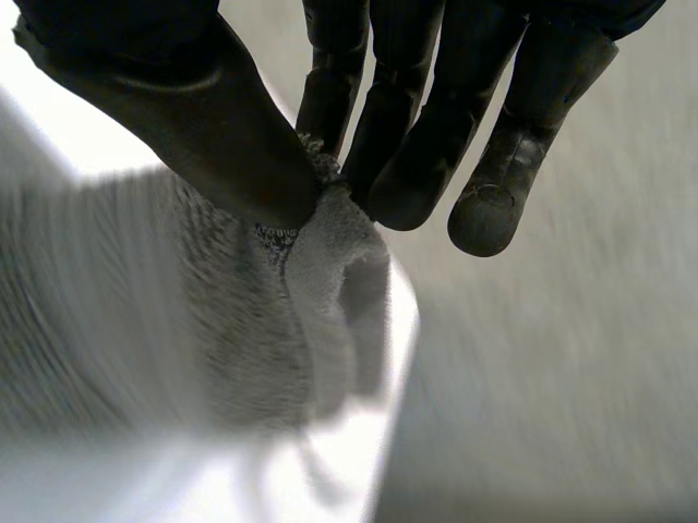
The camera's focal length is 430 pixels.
Q: Compare the depth of the spot at pixel (550,255) and the spot at pixel (413,382); which is closer to the camera?
A: spot at pixel (550,255)
Q: So how far is the spot at pixel (569,160) from the spot at pixel (592,206) in cm?
A: 6.5
Q: Guess how far the spot at pixel (508,356) is from the lens. (in cm)
A: 63.0
Q: For this image, determine the depth of the spot at pixel (569,160). (in cm)
A: 52.3
Q: Give the 3D distance separating the spot at pixel (413,382) and the spot at pixel (676,254). (in cm)
A: 39.9
